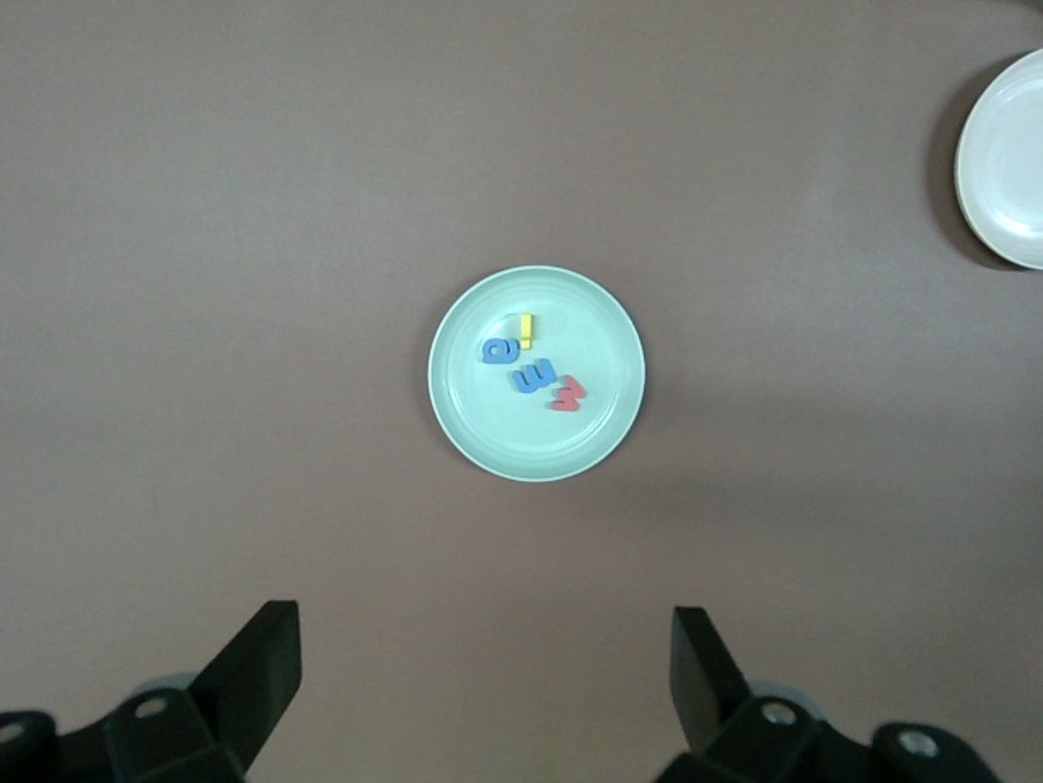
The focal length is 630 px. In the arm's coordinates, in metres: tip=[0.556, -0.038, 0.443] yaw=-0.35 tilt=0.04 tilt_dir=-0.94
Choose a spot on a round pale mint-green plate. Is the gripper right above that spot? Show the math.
Round pale mint-green plate: at (509, 431)
Where the gripper would land: (499, 412)
Error right in the image: about 0.008 m
Error up in the image: about -0.019 m
Image right, in the arm's axes = (cos(yaw), sin(yaw)) = (cos(-0.35), sin(-0.35)) = (0.939, -0.343)
Image up, in the arm's axes = (-sin(yaw), cos(yaw)) = (0.343, 0.939)
Move = error right * image right + error up * image up = 0.008 * (0.939, -0.343) + (-0.019) * (0.343, 0.939) = (0.001, -0.021) m
New position = tip + move = (0.556, -0.038) + (0.001, -0.021) = (0.557, -0.059) m
Length of the move = sqrt(0.001^2 + (-0.021)^2) = 0.021 m
Lined up (within 0.02 m)? 0.021 >= 0.02, so no
